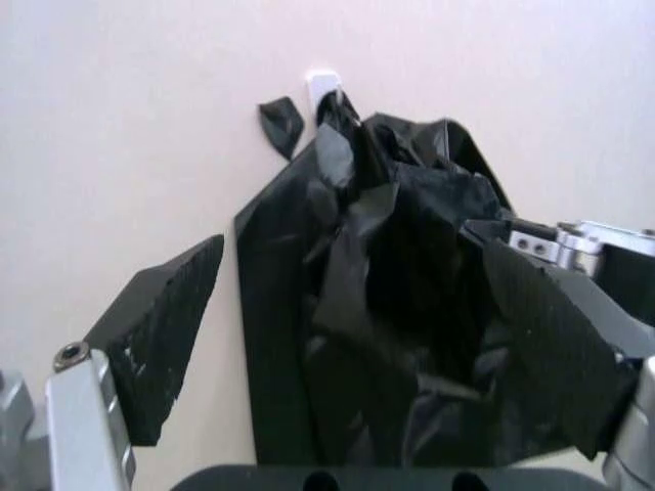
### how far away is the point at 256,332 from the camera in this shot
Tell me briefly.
From the viewpoint of this photo, the point at 256,332 is 38.0 cm away.

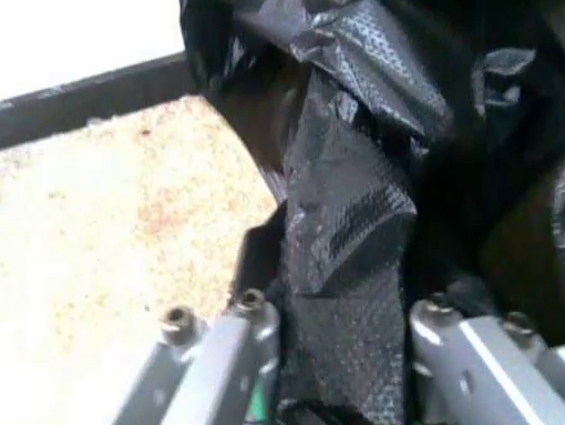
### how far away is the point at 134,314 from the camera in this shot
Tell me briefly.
From the viewpoint of this photo, the point at 134,314 is 36.1 cm away.

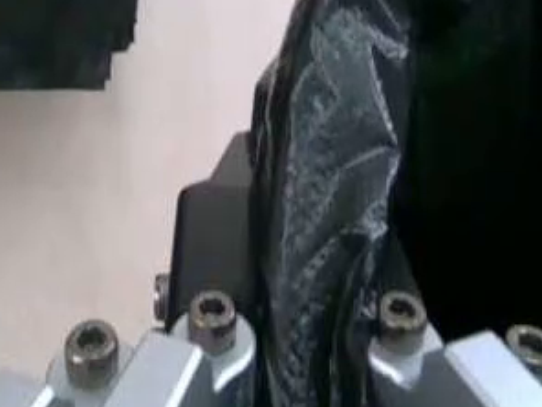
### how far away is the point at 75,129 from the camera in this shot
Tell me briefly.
From the viewpoint of this photo, the point at 75,129 is 45.2 cm away.

